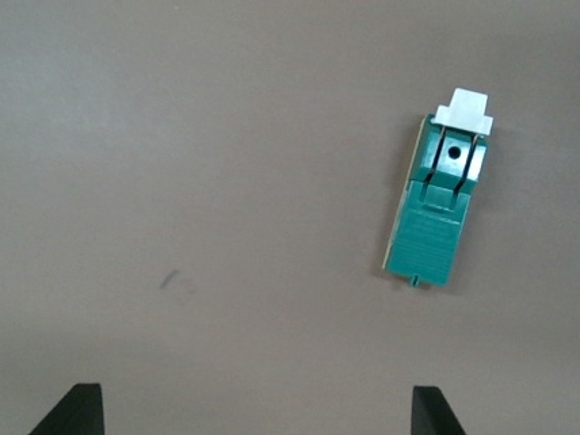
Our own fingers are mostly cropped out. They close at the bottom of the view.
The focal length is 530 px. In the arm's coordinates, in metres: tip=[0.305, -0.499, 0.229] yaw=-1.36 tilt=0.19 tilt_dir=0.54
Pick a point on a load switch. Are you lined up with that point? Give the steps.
Load switch: pixel (438, 203)
Where the gripper would land: (297, 325)
Error right in the picture ≈ 0.103 m
Error up in the picture ≈ 0.087 m
Picture right, in the arm's axes = (cos(yaw), sin(yaw)) = (cos(-1.36), sin(-1.36)) = (0.209, -0.978)
Picture up, in the arm's axes = (-sin(yaw), cos(yaw)) = (0.978, 0.209)
Move = error right × picture right + error up × picture up = 0.103 × (0.209, -0.978) + 0.087 × (0.978, 0.209) = (0.107, -0.083) m
New position = tip + move = (0.305, -0.499) + (0.107, -0.083) = (0.412, -0.582) m
Distance to move = √(0.107² + (-0.083)²) = 0.135 m
Lined up (within 0.02 m)? 0.135 ≥ 0.02, so no
